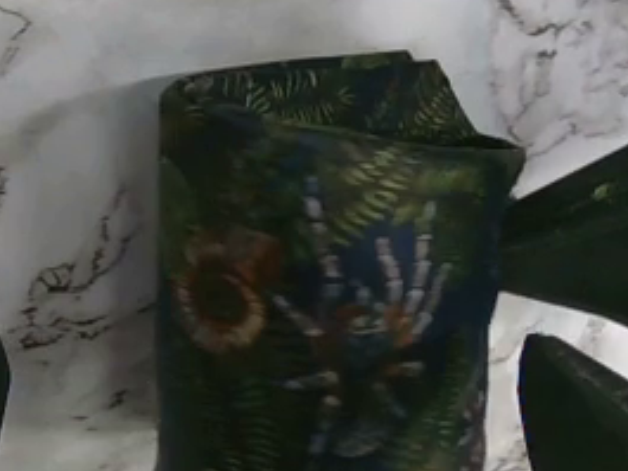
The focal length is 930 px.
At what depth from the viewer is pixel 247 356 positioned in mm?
145

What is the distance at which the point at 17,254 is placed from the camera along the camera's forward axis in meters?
0.168

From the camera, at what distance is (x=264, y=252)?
0.461 ft

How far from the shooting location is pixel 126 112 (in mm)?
175

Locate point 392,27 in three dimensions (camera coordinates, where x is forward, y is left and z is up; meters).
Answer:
(0.210, -0.018, 0.047)

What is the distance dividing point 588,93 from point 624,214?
0.094m

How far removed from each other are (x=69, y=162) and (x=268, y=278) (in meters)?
0.052

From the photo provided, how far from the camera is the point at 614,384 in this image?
0.118 m

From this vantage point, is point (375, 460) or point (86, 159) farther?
point (86, 159)

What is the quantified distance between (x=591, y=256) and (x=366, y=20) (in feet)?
0.232

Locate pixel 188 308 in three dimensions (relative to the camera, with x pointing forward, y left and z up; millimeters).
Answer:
(149, 20, -12)

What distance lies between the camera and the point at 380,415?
0.147 metres

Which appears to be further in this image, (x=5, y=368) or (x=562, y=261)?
(x=562, y=261)

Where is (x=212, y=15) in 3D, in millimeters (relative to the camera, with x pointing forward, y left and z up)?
(182, 20, 43)

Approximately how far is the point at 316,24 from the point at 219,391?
0.285 ft

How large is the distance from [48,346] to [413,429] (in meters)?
0.072

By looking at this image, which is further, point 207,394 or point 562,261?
point 562,261

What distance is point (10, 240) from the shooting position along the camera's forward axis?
167mm

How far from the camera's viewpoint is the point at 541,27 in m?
0.240

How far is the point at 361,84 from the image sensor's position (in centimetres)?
18.8
